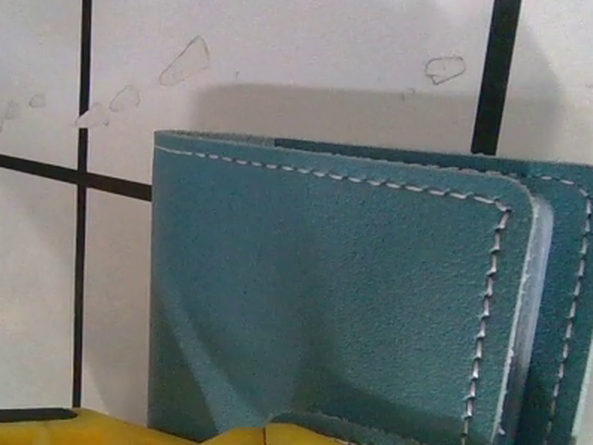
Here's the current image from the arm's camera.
Question: Which one is deeper in the image, the point at x=9, y=194 or the point at x=557, y=290? Answer in a sentence.
Answer: The point at x=9, y=194 lies farther out.

Question: Distance of the point at x=541, y=290 from the lens? Tell me briefly.
Answer: About 3.1 inches.

Question: The point at x=133, y=371 or the point at x=417, y=396: which one is farther away from the camera? Answer in a sentence.
Answer: It would be the point at x=133, y=371.

Question: what depth is the point at x=466, y=120 at
Tell me briefly.
Answer: Estimated at 3.8 inches.

